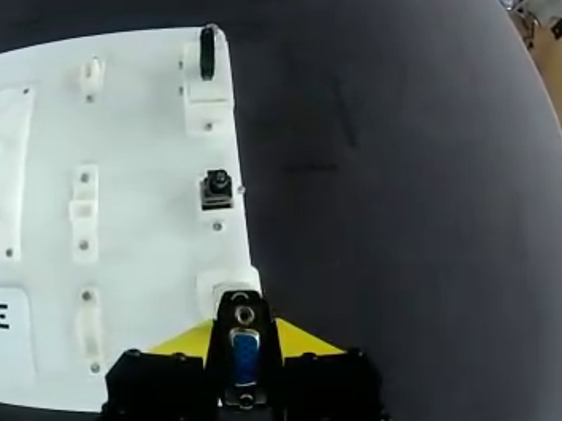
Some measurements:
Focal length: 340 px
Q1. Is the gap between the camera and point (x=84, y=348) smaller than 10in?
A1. yes

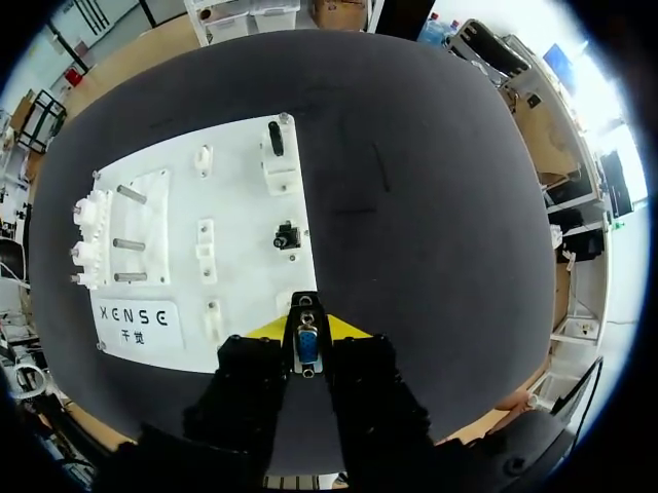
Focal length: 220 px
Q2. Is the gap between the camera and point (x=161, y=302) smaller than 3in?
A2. no

